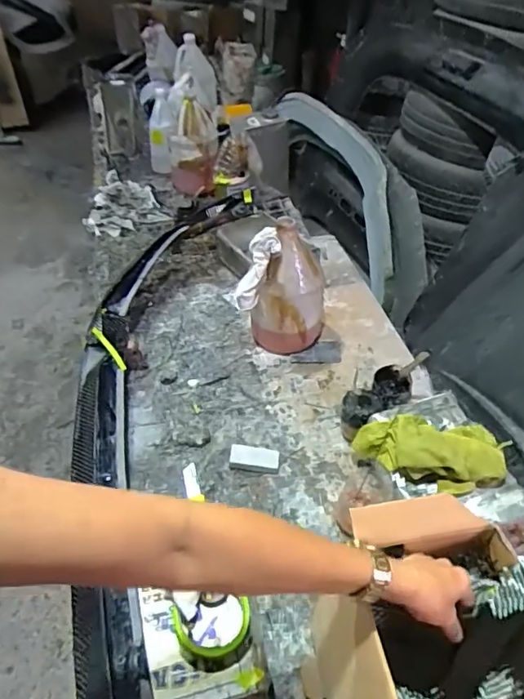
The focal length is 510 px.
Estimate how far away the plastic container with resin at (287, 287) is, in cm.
106.6
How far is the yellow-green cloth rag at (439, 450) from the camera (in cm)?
79.9
